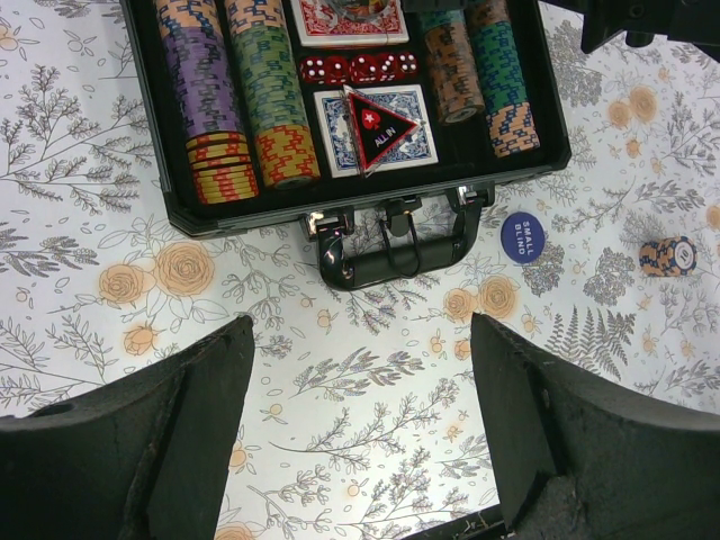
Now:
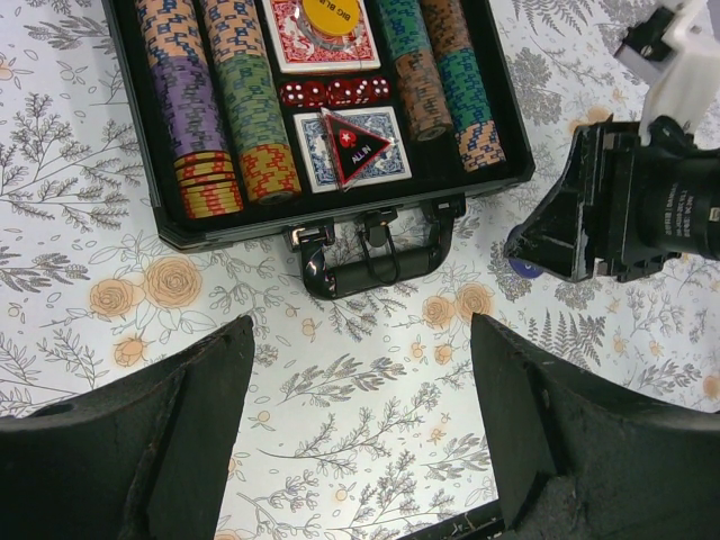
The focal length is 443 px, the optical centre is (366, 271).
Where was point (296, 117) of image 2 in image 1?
[316, 95]
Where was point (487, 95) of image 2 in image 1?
[523, 73]
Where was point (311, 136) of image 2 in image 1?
[332, 116]
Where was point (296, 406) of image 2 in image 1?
[309, 400]
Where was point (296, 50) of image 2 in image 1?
[318, 21]
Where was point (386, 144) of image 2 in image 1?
[412, 126]
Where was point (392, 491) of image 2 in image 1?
[405, 487]
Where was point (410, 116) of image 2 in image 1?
[438, 96]
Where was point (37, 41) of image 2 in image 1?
[43, 8]
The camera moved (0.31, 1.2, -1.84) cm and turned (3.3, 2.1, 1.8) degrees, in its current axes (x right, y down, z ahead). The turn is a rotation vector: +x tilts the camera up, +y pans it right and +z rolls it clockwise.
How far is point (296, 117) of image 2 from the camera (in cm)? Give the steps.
In image 1: (316, 95)
Lens distortion: small
Without the rotation = (316, 95) rotated by (-3.3, -2.1, -1.8) degrees = (296, 125)
Disparity in y = 125 − 117 = 8 px, too small to triangulate
Estimated depth ≈ 34.6 cm
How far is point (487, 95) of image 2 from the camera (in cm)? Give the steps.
In image 1: (523, 73)
Lens distortion: small
Without the rotation = (523, 73) rotated by (-3.3, -2.1, -1.8) degrees = (496, 101)
Disparity in x = 496 − 487 = 9 px, too small to triangulate
Estimated depth ≈ 40.8 cm
